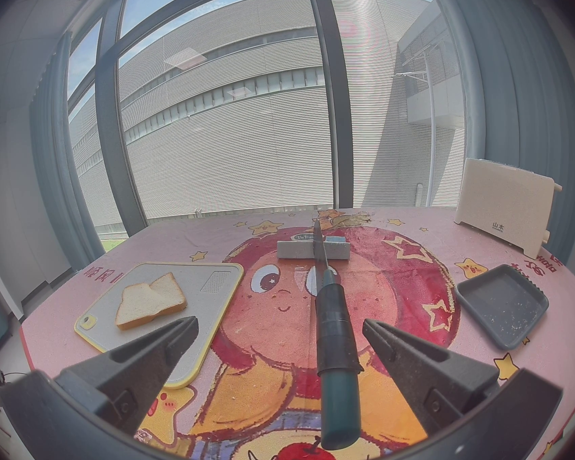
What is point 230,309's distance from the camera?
0.655 ft

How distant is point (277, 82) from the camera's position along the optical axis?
2.258ft

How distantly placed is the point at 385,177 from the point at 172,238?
87.2cm

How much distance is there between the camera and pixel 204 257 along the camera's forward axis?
12.75 inches

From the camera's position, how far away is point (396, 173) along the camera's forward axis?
724 mm

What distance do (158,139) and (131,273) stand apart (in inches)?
40.01

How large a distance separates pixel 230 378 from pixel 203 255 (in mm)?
254

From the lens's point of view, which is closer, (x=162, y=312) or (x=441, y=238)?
(x=162, y=312)

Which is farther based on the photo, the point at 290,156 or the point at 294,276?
the point at 290,156

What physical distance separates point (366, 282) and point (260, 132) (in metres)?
0.845

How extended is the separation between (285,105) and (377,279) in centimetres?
84.7

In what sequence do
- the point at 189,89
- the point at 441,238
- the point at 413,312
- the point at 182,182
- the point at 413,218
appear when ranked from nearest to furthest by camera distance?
the point at 413,312
the point at 441,238
the point at 413,218
the point at 189,89
the point at 182,182

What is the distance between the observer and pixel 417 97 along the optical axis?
1.822 feet

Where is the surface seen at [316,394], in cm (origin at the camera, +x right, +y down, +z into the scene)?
(2.3, 12.9, 10.6)

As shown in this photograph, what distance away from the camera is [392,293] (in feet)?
0.633

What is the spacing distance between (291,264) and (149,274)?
0.270m

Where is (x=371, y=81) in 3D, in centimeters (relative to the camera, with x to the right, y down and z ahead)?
(36.7, -64.1, 57.9)

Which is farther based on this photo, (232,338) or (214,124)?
(214,124)

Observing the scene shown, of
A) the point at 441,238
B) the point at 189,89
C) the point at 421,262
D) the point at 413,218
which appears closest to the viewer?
the point at 421,262

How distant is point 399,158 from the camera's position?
695mm

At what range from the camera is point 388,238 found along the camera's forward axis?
0.316m

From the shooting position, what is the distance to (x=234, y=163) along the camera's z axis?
0.893 m

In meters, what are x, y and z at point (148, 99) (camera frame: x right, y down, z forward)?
(-0.862, -0.826, 0.757)
